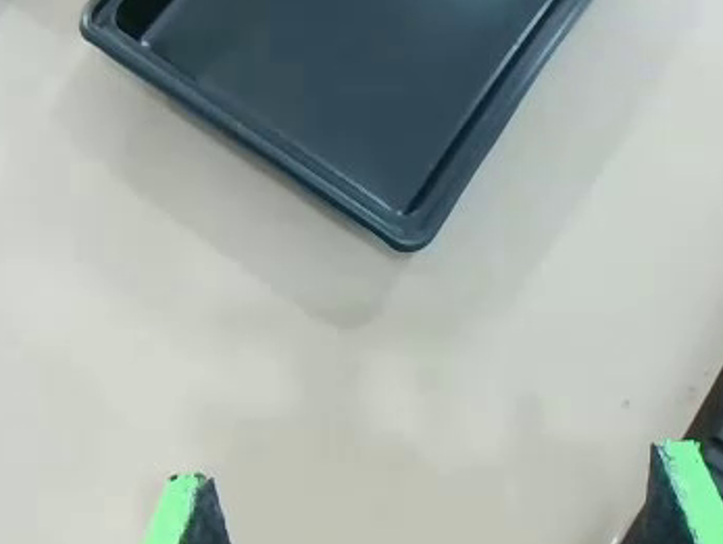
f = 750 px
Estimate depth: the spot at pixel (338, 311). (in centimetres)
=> 25.3 cm.
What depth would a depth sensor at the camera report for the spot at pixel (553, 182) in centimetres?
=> 26.2 cm.
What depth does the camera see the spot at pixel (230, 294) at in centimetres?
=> 25.3 cm.
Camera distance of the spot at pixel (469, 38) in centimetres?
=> 26.5 cm.
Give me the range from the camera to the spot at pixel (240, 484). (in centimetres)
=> 24.4 cm.
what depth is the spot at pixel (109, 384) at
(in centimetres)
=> 24.7 cm.
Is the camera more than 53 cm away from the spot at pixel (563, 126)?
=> No.
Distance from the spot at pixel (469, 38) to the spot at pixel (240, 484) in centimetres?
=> 17.6 cm.
